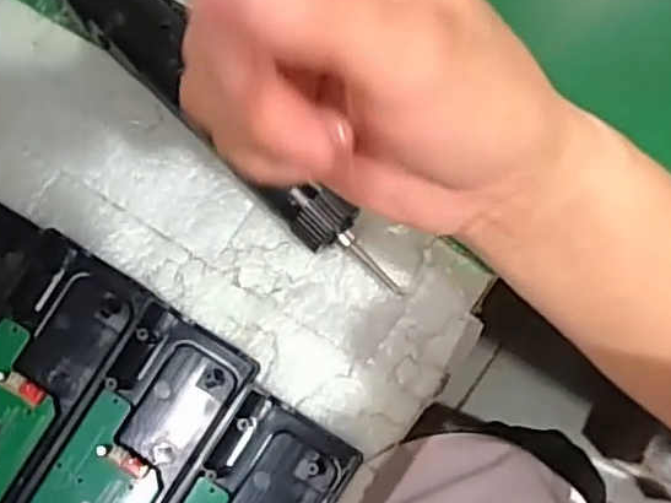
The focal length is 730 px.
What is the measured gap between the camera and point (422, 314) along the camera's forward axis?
394 mm

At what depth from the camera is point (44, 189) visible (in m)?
0.405

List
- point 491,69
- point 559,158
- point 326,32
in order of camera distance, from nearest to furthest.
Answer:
point 326,32
point 491,69
point 559,158

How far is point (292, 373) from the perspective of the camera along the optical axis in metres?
0.384

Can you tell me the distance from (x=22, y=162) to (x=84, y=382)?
0.434ft

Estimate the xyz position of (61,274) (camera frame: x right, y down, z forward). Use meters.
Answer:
(-0.152, 0.012, 0.388)

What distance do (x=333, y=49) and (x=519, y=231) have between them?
0.318 ft

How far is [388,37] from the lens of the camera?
169 millimetres

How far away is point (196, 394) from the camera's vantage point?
1.228 ft

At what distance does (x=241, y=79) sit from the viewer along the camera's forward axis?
17.2cm

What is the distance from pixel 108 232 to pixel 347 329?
142 mm

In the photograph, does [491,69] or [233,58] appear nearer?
[233,58]

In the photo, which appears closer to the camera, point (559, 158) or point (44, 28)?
point (559, 158)

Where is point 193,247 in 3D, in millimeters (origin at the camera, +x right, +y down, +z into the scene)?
(-80, -2, 397)

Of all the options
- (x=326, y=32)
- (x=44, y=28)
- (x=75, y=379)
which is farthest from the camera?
(x=44, y=28)

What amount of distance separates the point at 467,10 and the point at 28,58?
0.310m

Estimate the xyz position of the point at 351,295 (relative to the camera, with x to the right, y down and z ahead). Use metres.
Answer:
(0.006, 0.024, 0.398)

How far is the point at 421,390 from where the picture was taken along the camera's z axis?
15.29 inches

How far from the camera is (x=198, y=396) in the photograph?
1.226ft

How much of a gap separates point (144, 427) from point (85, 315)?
70 millimetres

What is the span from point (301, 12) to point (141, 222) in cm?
26.1

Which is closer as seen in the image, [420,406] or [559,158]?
[559,158]

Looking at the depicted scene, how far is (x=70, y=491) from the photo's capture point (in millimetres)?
354
